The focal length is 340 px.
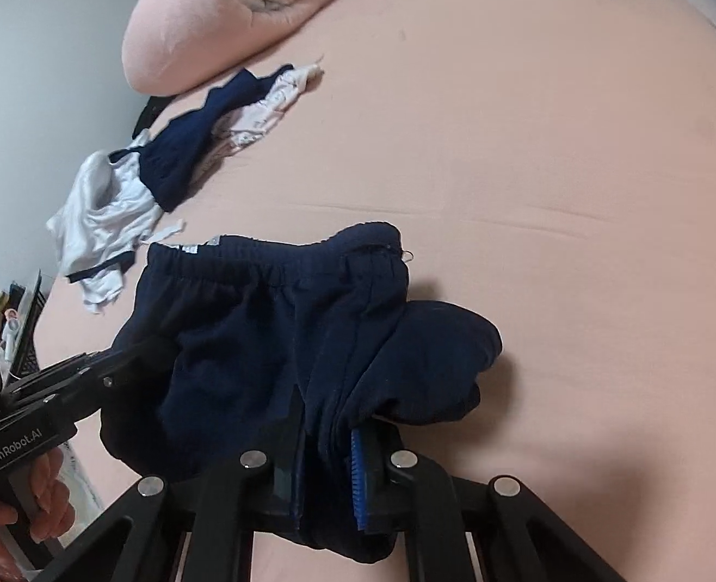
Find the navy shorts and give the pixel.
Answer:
(277, 342)

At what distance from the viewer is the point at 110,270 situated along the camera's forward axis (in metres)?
0.388

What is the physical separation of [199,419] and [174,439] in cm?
1.8

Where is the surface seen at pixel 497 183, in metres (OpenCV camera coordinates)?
(0.106, -0.081, 0.228)

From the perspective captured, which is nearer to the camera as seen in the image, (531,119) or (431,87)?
(531,119)

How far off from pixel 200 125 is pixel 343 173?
0.854ft

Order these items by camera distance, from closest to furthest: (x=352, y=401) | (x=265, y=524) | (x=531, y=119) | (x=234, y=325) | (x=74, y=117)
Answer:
(x=265, y=524)
(x=352, y=401)
(x=234, y=325)
(x=531, y=119)
(x=74, y=117)

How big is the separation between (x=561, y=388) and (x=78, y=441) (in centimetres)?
53.9

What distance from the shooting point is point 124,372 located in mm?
120

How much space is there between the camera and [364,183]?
285 mm

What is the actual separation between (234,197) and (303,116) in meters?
0.141

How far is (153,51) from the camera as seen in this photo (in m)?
0.584

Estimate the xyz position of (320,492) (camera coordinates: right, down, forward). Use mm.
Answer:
(-11, 65, 93)

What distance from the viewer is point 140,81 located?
0.686m

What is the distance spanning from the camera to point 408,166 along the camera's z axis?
0.272 m

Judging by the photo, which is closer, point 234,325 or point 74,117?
point 234,325

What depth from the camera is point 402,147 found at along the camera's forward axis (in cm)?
28.6

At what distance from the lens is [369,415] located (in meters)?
0.095
